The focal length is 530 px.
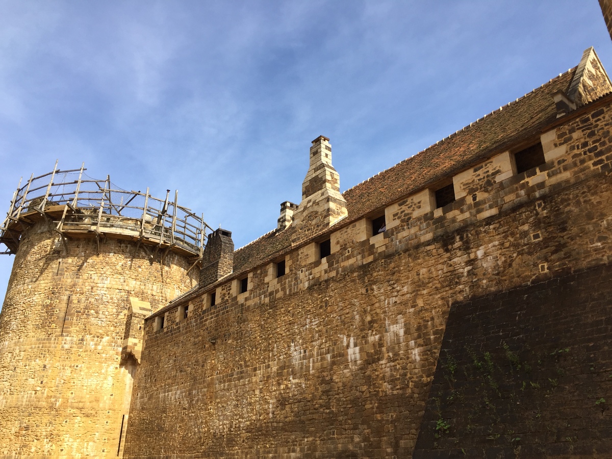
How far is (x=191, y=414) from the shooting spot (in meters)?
13.4

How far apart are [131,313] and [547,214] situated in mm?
13846

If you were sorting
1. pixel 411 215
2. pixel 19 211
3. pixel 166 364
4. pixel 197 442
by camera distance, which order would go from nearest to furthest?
pixel 411 215, pixel 197 442, pixel 166 364, pixel 19 211

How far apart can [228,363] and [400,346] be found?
17.8ft

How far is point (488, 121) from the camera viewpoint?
39.1 feet

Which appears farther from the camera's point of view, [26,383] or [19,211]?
[19,211]

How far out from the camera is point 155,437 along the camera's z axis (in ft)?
47.9

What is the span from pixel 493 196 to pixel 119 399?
13438mm

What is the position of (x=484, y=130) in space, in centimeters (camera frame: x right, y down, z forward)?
(390, -215, 1151)

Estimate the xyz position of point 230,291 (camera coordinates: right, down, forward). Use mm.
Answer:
(-1949, 1605, 13664)

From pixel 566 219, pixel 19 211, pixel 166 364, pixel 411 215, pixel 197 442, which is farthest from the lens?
pixel 19 211

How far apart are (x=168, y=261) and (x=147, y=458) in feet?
23.8

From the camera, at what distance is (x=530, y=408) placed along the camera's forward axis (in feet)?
20.4

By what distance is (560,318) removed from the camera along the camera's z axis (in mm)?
6504

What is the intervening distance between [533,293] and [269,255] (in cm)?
842

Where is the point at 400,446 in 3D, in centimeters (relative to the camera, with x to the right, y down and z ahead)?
(142, 328, 796)

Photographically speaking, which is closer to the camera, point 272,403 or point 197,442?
point 272,403

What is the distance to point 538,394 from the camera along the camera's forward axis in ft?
20.4

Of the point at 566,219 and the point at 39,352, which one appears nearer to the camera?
the point at 566,219

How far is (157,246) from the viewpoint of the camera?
1905cm

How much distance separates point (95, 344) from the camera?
16938 mm

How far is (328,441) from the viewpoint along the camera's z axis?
925cm

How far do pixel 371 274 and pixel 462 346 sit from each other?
2645 millimetres
